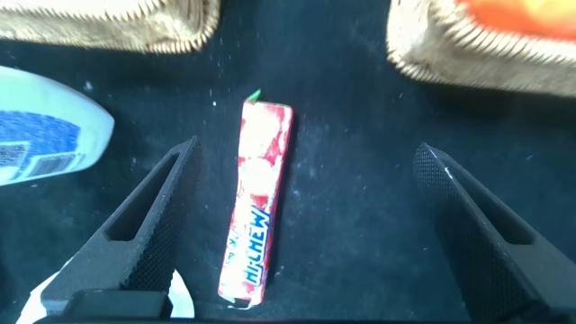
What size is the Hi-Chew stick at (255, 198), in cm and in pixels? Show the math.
Real size ≈ 12.8 cm
Opposite edges: (241, 302), (269, 102)
Size in pixels = √((269 - 241)² + (302 - 102)²) = 202 px
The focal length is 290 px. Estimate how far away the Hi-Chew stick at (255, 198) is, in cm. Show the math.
Distance = focal length · real size / size in pixels = 290 · 12.8 / 202 = 18.4 cm
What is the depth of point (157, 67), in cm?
18.8
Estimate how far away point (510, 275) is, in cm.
7.1
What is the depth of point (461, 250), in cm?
9.3
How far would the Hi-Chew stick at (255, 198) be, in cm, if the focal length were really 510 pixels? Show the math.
Distance = focal length · real size / size in pixels = 510 · 12.8 / 202 = 32.3 cm
